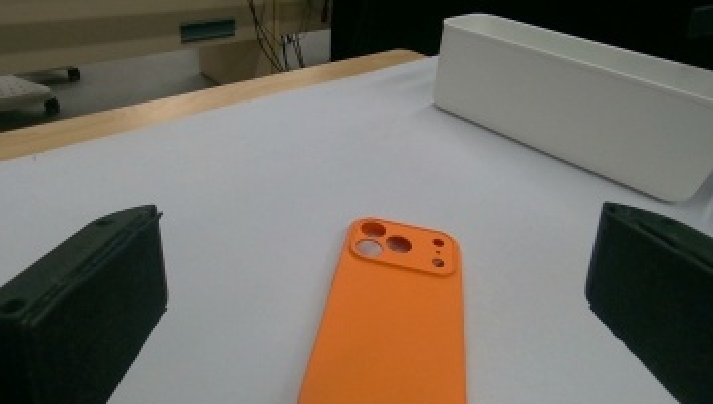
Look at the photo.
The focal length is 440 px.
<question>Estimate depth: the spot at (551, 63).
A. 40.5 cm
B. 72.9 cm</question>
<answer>A</answer>
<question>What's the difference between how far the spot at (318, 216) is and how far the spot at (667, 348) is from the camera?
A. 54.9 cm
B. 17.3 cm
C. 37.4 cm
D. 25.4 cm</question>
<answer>D</answer>
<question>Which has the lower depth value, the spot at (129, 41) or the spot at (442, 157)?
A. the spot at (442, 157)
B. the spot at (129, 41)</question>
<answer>A</answer>
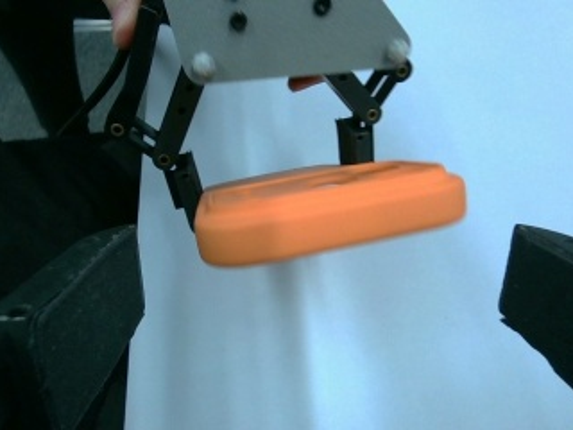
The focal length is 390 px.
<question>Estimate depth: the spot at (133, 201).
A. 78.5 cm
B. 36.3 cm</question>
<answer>B</answer>
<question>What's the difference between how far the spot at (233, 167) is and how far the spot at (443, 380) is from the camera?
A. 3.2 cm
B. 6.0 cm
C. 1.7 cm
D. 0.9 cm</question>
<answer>B</answer>
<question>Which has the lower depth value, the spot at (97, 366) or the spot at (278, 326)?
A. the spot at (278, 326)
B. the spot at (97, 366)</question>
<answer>B</answer>
